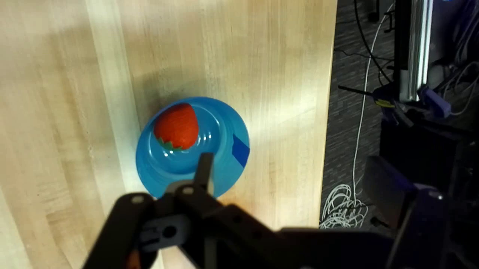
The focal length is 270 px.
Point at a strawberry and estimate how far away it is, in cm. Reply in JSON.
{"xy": [176, 126], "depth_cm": 27.0}
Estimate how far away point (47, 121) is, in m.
0.262
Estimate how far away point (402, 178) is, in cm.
12.8
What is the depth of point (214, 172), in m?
0.335
